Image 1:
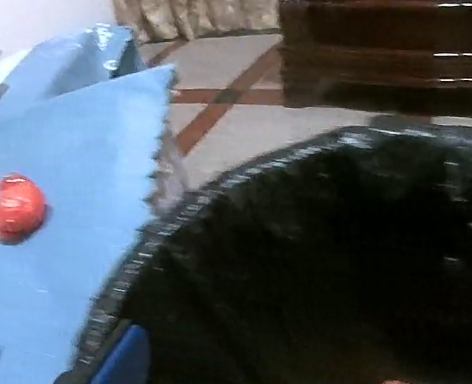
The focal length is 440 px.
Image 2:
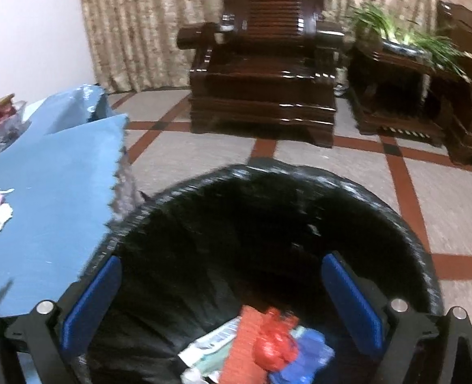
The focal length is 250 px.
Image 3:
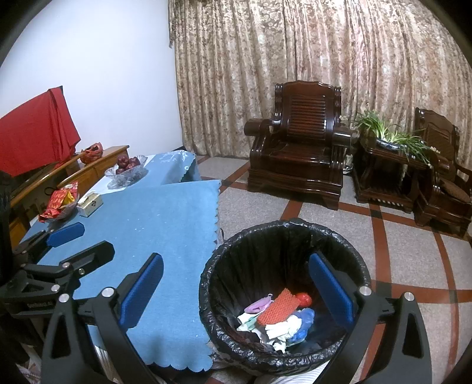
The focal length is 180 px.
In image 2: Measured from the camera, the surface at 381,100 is 1.313 meters away.
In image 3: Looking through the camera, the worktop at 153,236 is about 0.485 meters away.
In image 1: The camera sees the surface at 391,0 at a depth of 1.138 meters.
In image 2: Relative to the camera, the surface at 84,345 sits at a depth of 0.063 meters.
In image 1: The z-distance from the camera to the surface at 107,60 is 1.085 meters.
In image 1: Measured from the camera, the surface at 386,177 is 0.303 meters away.
